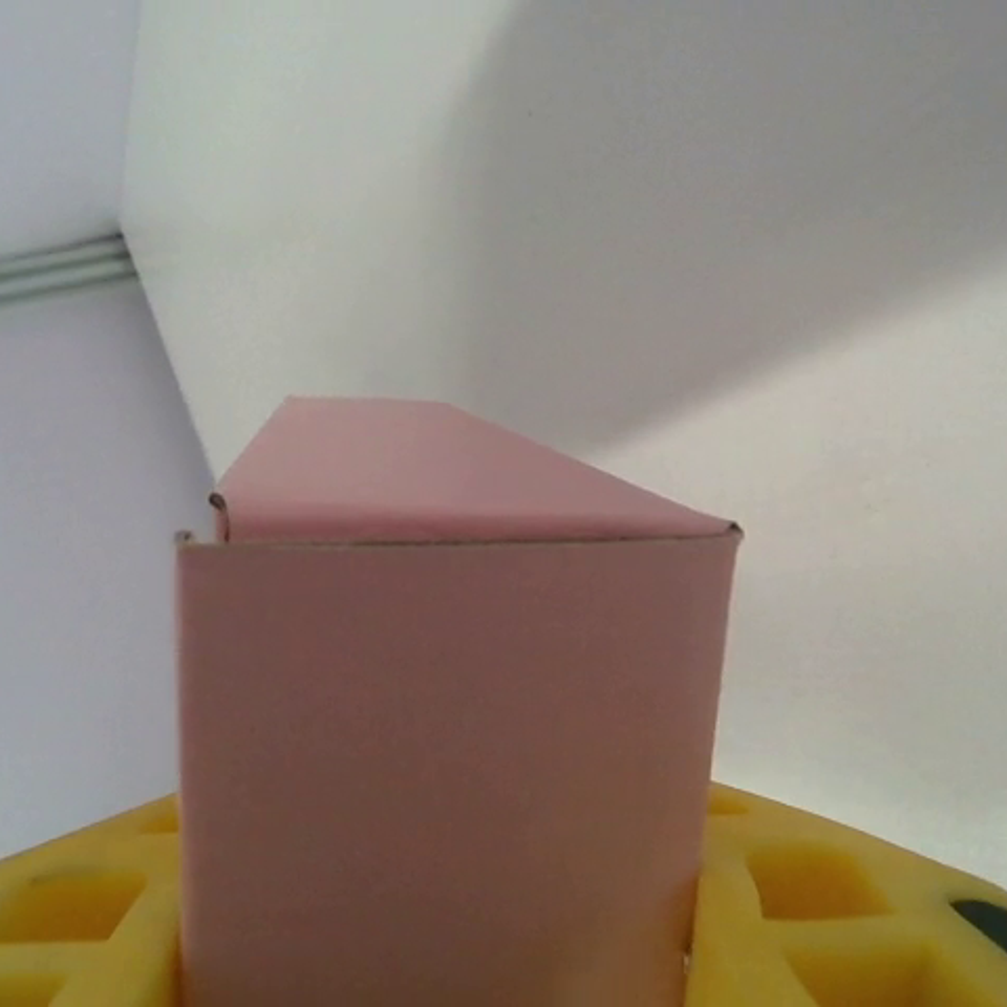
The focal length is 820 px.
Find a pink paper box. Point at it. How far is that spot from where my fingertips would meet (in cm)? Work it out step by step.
Where the fingertips would meet: at (430, 813), depth ≈ 9.4 cm
Pink paper box: at (452, 634), depth ≈ 5.9 cm
Forward = object depth - fingertip depth = 5.9 - 9.4 = -3.5 cm
Right of the fingertips ≈ 0.1 cm
Down from the fingertips ≈ -2.6 cm
Total distance = √(forward² + right² + down²) = √((-3.5)² + 0.1² + (-2.6)²) = 4.4 cm
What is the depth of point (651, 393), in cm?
23.2
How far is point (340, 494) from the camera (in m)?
0.07
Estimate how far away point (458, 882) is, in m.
0.06
